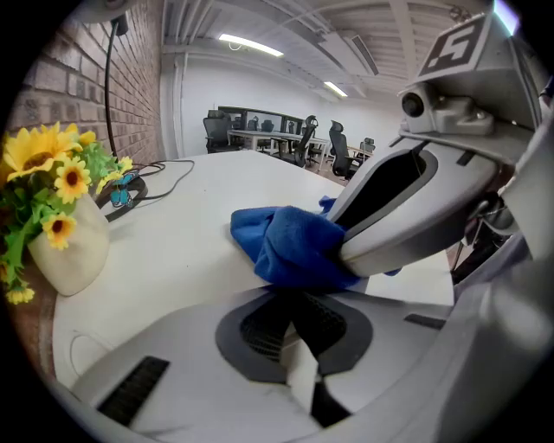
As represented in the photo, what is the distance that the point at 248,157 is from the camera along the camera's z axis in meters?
0.479

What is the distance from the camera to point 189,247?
126 mm

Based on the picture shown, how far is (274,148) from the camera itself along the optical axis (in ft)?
10.782

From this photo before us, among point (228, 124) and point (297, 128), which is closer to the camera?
point (228, 124)

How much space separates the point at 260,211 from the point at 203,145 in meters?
3.699

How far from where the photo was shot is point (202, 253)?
123 millimetres

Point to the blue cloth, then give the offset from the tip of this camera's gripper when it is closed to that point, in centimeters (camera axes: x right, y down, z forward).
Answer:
(295, 247), offset (-0.4, -3.7, -4.2)

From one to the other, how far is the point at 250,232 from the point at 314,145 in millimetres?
4021

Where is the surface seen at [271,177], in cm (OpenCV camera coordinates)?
(-4.3, -9.9, 32.3)

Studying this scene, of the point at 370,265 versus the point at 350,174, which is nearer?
the point at 370,265

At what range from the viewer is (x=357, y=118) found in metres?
3.588

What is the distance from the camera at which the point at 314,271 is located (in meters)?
0.068

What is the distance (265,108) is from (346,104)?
9.755 feet

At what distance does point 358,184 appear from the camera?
89 millimetres

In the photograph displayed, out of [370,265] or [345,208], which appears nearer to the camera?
[370,265]

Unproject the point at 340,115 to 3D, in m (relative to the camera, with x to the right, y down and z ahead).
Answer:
(1.900, -3.697, 3.884)

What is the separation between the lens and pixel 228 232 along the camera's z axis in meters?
0.156

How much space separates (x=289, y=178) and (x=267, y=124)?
13.788 ft
